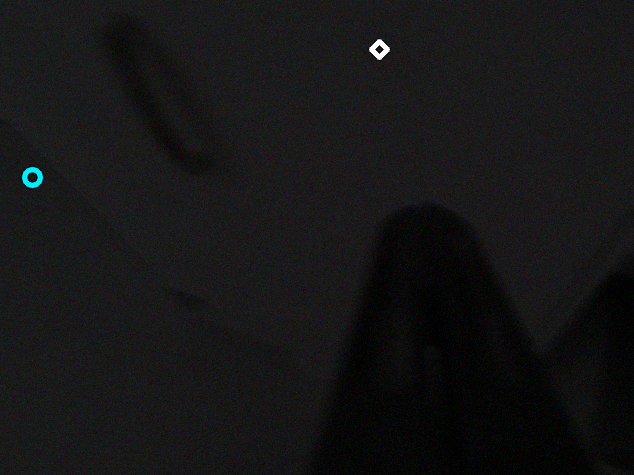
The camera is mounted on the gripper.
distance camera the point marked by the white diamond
The camera is separated from the point marked by the white diamond by 9.6 inches.
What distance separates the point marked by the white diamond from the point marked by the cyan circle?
The real-world distance between the point marked by the white diamond and the point marked by the cyan circle is approximately 48.9 inches.
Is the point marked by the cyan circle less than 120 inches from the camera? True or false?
true
